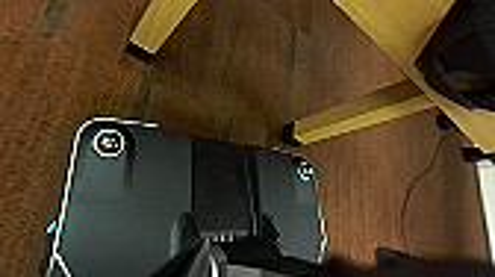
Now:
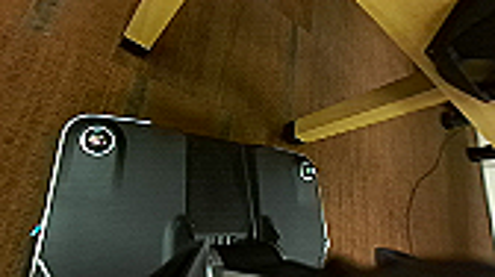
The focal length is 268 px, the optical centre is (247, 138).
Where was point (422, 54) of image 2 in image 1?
[412, 65]
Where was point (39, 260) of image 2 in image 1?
[57, 254]
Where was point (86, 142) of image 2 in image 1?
[99, 145]
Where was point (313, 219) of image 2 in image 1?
[311, 217]
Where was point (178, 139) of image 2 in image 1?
[184, 142]
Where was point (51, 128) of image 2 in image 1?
[60, 130]
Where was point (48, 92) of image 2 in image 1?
[58, 96]
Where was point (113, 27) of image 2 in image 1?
[119, 33]
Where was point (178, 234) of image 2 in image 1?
[184, 231]
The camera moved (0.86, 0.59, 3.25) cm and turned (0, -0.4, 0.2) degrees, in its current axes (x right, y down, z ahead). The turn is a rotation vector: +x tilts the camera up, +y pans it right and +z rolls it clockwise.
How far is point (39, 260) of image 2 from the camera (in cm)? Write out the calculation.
Same point in image 1: (57, 254)
Lens distortion: small
With the camera's turn undone = (57, 254) rotated by (0, 0.4, -0.2) degrees = (60, 254)
Disparity in x = 60 - 39 = 21 px
Pixels from centre = 60 - 247 = -187 px
Depth = (focal length · move right - pixels from centre · move ahead) / disparity = (268 · 0.86 - (-187) · 3.25) / 21 = (230.48 - (-607.75)) / 21 = 838.23 / 21 = 39.9 cm
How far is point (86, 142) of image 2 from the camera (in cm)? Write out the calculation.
Same point in image 1: (99, 145)
Lens distortion: small
With the camera's turn undone = (99, 145) rotated by (0, 0.4, -0.2) degrees = (101, 145)
Disparity in x = 101 - 86 = 15 px
Pixels from centre = 101 - 247 = -146 px
Depth = (focal length · move right - pixels from centre · move ahead) / disparity = (268 · 0.86 - (-146) · 3.25) / 15 = (230.48 - (-474.5)) / 15 = 704.98 / 15 = 47.0 cm
